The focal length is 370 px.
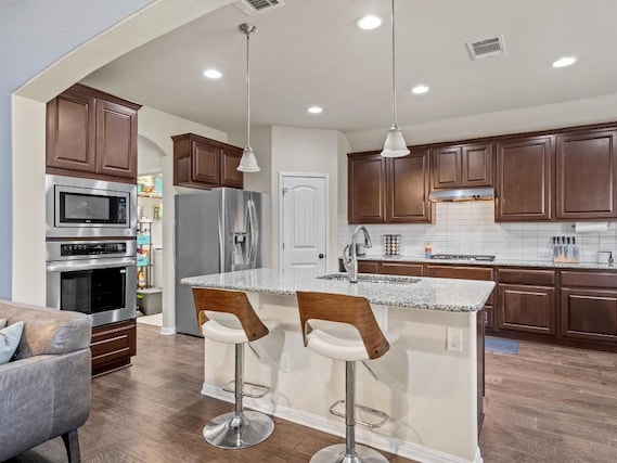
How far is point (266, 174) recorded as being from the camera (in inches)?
201

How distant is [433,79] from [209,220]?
113 inches

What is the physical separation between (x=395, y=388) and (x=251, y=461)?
90cm

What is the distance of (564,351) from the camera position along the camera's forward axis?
387cm

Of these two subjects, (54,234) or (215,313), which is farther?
(54,234)

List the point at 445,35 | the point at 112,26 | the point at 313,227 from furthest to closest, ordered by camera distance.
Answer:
the point at 313,227 > the point at 445,35 > the point at 112,26

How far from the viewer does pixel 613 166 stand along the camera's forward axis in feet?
12.8

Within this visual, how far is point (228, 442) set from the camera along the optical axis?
2.20 m

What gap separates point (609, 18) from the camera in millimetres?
2564

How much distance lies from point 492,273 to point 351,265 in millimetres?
2585

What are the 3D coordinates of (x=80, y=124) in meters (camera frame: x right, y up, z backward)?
(-1.85, 0.87, -3.01)

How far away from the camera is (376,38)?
282cm

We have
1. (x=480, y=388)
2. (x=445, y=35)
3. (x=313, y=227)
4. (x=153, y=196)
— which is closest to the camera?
(x=480, y=388)

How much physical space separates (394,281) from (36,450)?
2.43 meters

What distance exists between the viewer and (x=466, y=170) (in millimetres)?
4664

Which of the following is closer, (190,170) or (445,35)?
(445,35)

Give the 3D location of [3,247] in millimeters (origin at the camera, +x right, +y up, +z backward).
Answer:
(-2118, -113, -2573)

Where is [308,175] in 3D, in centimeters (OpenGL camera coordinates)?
(0, 80, -518)

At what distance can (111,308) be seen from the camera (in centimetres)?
322

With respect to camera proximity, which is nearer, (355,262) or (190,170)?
(355,262)

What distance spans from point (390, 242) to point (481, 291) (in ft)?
10.8

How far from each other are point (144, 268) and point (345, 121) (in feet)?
14.0

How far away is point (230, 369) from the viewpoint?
2809mm
